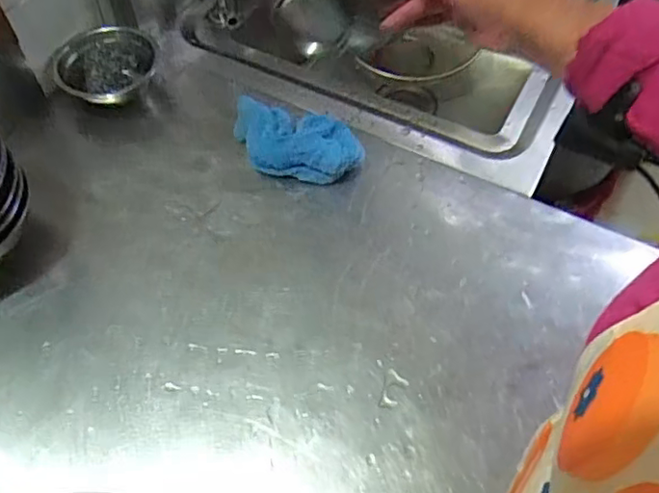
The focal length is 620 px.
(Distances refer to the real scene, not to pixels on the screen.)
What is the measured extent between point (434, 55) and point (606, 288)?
0.513 metres

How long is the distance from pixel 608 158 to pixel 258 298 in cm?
35.5

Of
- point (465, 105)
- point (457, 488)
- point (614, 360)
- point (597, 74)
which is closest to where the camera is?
point (614, 360)

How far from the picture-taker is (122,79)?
0.786m

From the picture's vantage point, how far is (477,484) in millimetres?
531

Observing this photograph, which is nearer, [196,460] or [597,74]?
[597,74]

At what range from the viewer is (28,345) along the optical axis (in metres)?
0.603

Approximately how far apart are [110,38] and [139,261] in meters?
0.318

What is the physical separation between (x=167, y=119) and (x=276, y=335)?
0.336 m

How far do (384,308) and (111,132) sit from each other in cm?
40.4

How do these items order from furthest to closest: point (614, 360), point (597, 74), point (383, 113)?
1. point (383, 113)
2. point (597, 74)
3. point (614, 360)

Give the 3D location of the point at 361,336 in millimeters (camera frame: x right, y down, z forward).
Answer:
(32, 90, 616)

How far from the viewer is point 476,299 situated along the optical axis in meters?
0.637

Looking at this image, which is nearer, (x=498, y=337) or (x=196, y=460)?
(x=196, y=460)

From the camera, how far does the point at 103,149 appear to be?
747mm

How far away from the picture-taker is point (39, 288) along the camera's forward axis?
0.636 metres

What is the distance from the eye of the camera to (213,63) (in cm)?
83.9

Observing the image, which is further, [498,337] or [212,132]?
[212,132]

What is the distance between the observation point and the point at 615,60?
46.0cm

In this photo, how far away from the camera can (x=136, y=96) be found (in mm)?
763

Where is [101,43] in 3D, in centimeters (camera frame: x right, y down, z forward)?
(-28.7, -25.6, 77.8)

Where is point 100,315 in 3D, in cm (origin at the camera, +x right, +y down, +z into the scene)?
(-23.1, 7.0, 62.3)

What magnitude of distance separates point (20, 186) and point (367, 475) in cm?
44.9
